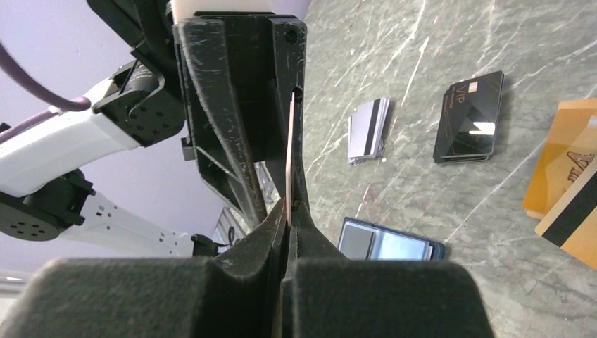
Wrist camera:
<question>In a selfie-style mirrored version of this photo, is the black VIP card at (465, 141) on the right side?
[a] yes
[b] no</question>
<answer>b</answer>
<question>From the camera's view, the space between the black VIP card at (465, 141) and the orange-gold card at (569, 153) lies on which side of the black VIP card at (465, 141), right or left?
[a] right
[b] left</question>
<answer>a</answer>
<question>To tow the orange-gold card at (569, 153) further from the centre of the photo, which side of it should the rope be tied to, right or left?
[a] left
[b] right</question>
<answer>b</answer>
